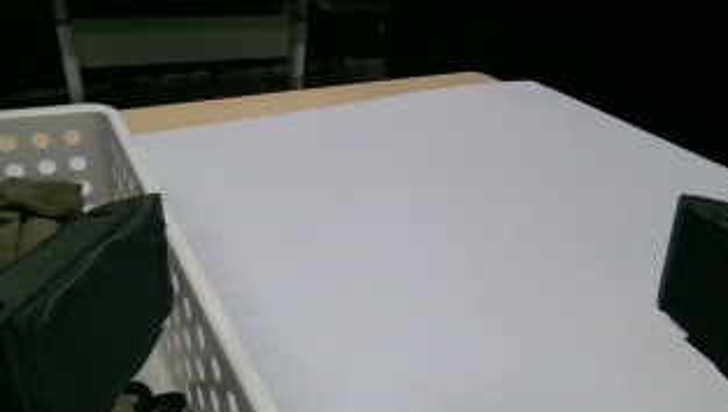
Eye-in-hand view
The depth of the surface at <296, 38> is 71.2 in.
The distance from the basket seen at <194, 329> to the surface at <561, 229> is 12.0 in.
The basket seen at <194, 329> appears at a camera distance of 7.1 in.
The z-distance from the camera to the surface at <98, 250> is 2.8 in.
